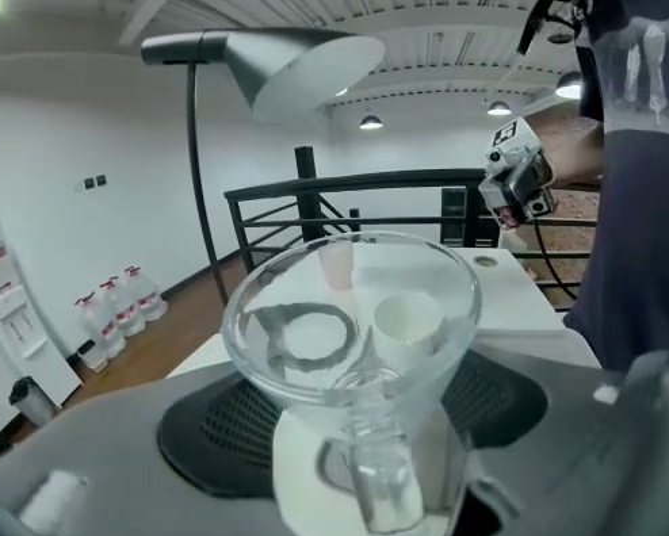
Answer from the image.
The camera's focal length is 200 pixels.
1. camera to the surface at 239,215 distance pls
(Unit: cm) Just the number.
132.3
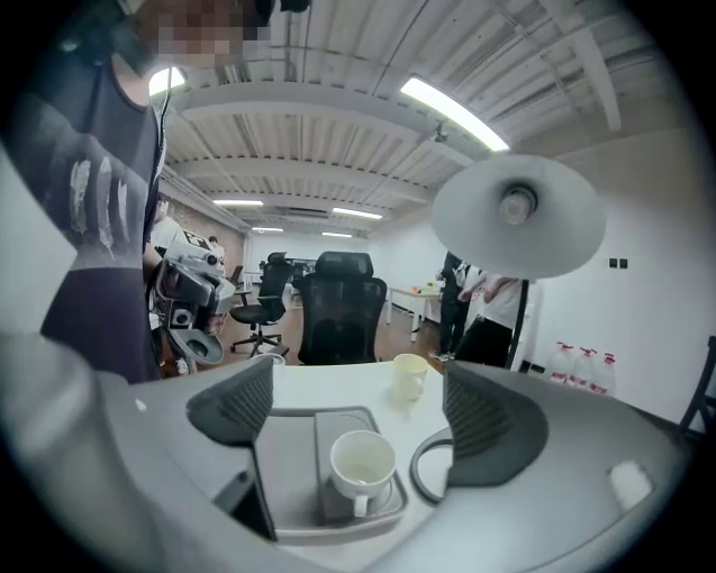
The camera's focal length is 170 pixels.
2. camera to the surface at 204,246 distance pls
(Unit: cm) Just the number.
23.5
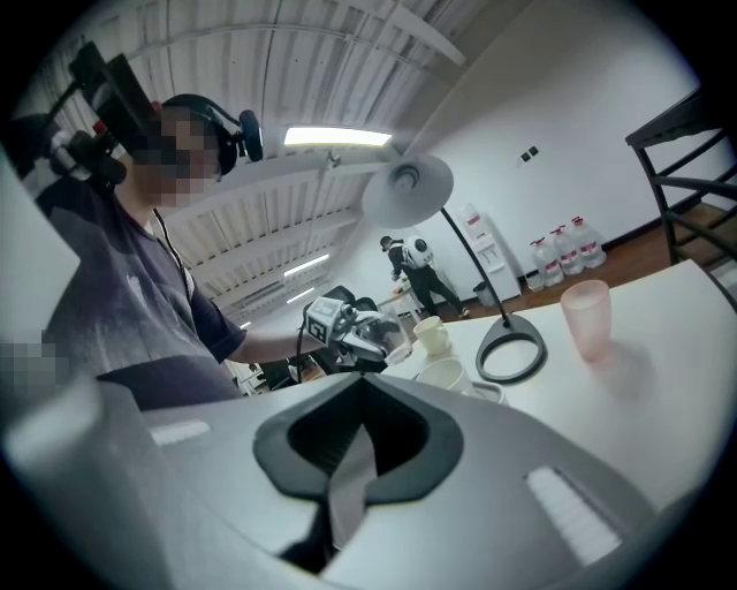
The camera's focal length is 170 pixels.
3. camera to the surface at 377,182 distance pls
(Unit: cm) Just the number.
22.1
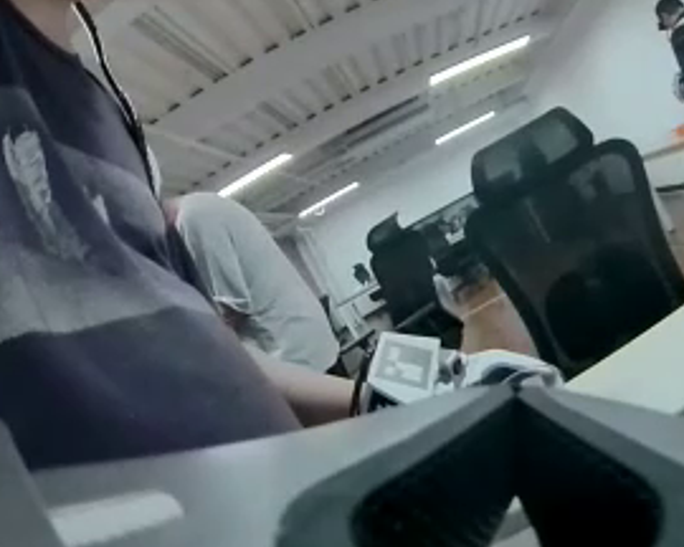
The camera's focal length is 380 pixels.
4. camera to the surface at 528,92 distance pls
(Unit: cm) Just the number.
427.2
